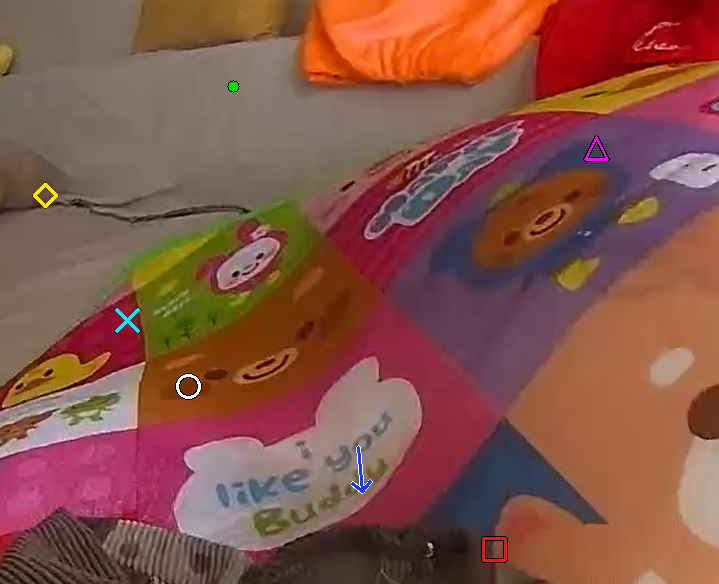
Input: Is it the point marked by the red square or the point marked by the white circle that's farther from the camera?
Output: The point marked by the white circle
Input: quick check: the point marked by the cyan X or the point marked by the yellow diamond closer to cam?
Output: The point marked by the cyan X
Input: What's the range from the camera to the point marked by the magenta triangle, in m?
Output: ~0.469 m
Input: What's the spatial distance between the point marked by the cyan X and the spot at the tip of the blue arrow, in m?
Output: ~0.507 m
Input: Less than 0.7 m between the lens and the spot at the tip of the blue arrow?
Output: Yep
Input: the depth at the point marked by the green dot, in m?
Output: ~1.327 m
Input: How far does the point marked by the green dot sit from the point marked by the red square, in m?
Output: ~1.163 m
